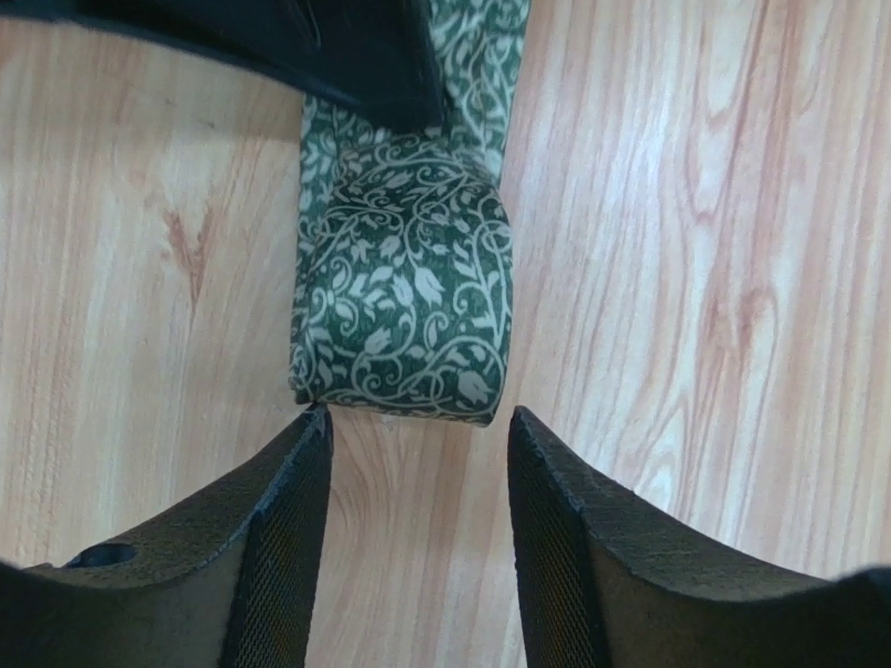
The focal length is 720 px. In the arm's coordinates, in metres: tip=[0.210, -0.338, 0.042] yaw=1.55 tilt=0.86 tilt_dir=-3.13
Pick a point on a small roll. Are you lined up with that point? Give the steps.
Small roll: pixel (408, 287)
Where the gripper would land if it went straight down: (425, 407)
Offset right in the image ~ -0.002 m
Offset up in the image ~ 0.028 m
Image right, in the arm's axes = (cos(yaw), sin(yaw)) = (cos(1.55), sin(1.55)) = (0.021, 1.000)
Image up, in the arm's axes = (-sin(yaw), cos(yaw)) = (-1.000, 0.021)
Move = offset right * image right + offset up * image up = -0.002 * (0.021, 1.000) + 0.028 * (-1.000, 0.021) = (-0.028, -0.001) m
New position = tip + move = (0.210, -0.338) + (-0.028, -0.001) = (0.182, -0.339) m
Length of the move = sqrt((-0.028)**2 + (-0.001)**2) = 0.028 m
Lined up (within 0.02 m)? 0.028 >= 0.02, so no
